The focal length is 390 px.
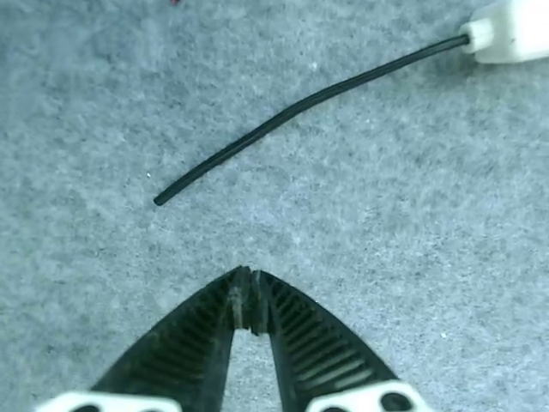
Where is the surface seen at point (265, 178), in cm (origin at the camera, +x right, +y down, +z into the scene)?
(-0.7, -1.1, 16.1)

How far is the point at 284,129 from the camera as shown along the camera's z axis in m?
0.154

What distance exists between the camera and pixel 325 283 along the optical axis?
17.8 centimetres

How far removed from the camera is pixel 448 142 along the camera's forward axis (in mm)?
159

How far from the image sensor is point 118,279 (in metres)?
0.174

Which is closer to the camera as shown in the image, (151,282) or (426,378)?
(151,282)

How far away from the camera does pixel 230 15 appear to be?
0.461ft

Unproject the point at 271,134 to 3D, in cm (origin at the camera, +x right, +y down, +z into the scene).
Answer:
(-0.5, -2.9, 15.5)

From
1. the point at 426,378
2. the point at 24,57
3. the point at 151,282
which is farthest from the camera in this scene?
the point at 426,378

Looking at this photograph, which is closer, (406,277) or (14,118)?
(14,118)

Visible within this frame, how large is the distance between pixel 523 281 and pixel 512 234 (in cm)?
2.6

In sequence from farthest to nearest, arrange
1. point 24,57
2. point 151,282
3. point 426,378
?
point 426,378
point 151,282
point 24,57

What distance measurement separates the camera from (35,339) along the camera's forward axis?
7.24 inches

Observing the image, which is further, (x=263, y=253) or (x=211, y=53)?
(x=263, y=253)

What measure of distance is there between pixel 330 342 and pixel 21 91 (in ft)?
0.473

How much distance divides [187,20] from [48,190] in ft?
0.290

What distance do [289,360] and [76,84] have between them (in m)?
0.127

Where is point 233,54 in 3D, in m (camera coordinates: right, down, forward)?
(-0.018, -0.057, 0.145)

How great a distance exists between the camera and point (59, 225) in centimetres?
16.5

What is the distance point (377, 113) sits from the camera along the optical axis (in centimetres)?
15.4

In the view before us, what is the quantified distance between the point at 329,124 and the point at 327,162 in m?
0.015

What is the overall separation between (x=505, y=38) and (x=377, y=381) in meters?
0.109

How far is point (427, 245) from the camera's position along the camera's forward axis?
173 mm
